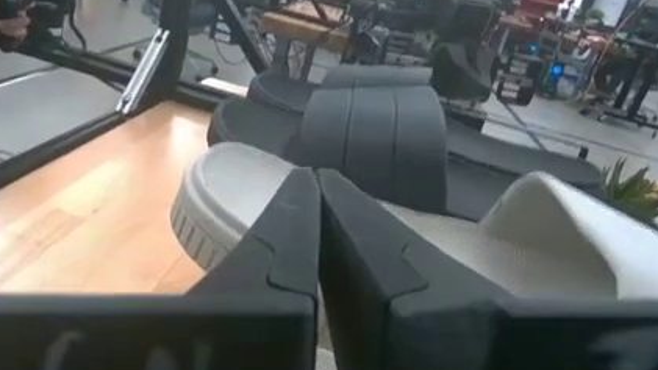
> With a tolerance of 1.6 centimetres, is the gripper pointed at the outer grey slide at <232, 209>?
no
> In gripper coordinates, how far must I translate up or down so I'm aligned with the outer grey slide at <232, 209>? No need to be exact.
down 3 centimetres
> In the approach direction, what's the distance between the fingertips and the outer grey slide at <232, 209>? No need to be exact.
approx. 5 centimetres
